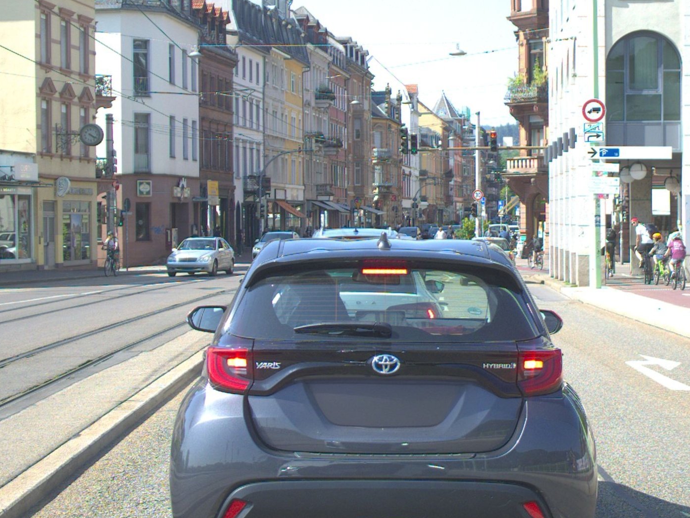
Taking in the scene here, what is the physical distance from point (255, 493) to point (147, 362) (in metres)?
12.4

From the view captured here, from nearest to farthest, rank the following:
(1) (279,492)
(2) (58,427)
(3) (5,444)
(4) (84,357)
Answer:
(1) (279,492), (3) (5,444), (2) (58,427), (4) (84,357)

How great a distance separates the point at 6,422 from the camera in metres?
13.1

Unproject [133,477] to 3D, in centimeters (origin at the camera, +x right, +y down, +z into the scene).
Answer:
(-130, 133, 1047)

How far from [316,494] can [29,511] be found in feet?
9.06

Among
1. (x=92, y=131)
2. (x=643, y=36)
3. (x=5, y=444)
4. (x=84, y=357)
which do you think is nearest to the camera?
(x=5, y=444)

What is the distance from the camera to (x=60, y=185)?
6851 centimetres

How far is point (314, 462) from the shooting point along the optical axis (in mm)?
6705

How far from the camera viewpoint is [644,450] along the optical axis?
39.5ft

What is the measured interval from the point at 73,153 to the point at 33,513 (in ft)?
205

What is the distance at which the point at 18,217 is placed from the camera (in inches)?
2673

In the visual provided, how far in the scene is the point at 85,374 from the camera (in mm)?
17874

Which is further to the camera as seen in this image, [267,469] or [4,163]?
[4,163]

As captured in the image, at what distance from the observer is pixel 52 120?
67.9m

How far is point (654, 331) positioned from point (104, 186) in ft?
166

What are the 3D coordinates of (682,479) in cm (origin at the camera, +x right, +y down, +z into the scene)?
(213, 138, 1069)

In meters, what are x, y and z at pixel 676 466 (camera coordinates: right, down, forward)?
(2.21, 1.37, 11.32)

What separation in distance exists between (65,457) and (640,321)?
20.0 m

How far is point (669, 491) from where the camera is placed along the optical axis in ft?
33.4

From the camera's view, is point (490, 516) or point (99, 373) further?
point (99, 373)

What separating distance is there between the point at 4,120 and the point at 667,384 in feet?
176

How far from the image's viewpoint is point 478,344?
6598mm
